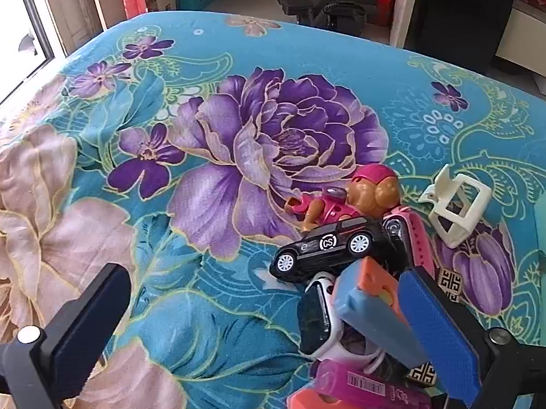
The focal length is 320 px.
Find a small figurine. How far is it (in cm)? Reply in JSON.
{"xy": [374, 191], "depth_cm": 20.2}
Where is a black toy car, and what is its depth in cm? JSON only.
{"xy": [330, 248], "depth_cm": 16.6}
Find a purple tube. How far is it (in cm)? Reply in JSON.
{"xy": [336, 380], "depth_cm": 12.8}
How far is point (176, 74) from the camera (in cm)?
33.5
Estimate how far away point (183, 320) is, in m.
0.18
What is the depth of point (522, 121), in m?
0.28
